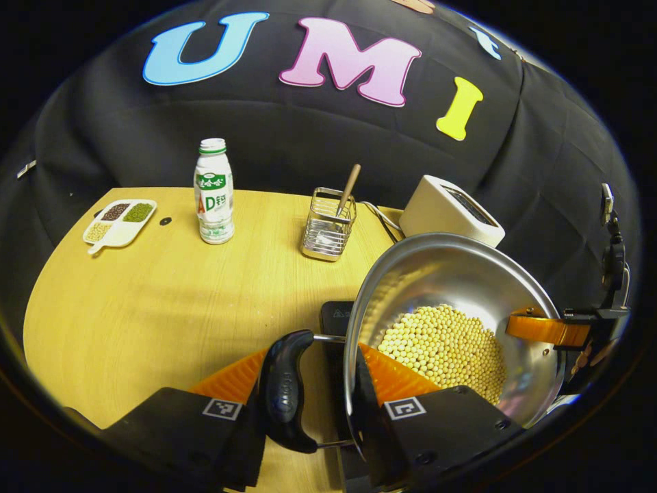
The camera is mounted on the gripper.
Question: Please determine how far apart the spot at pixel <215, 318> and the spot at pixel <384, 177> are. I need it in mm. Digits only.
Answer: 644

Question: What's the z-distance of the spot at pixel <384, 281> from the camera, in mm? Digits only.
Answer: 171

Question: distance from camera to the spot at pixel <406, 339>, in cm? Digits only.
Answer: 18.4

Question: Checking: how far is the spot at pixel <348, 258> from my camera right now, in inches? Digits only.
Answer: 16.5

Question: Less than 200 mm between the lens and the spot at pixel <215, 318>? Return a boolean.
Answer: false

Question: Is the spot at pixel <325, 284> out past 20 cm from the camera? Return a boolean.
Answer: true

